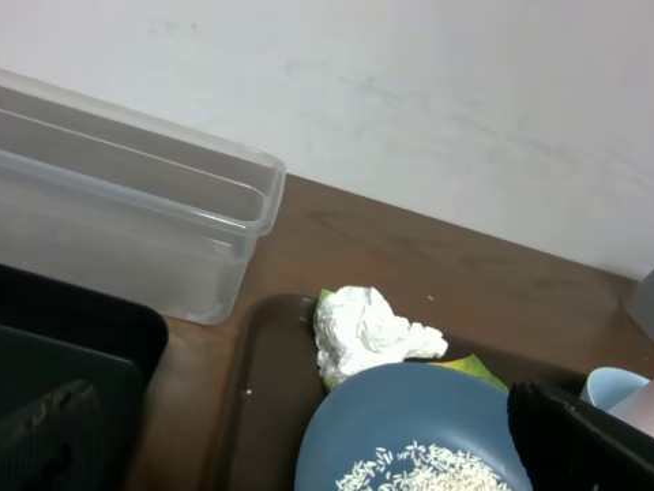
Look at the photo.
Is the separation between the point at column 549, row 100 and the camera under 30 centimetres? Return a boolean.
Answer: False
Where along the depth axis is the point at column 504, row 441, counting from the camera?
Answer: ~29.3 centimetres.
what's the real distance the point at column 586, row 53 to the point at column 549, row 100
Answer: ~6.3 centimetres.
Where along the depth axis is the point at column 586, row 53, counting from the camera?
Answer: ~55.1 centimetres.
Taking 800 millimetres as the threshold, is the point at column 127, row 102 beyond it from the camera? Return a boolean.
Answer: False
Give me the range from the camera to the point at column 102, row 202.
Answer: ~26.4 centimetres.
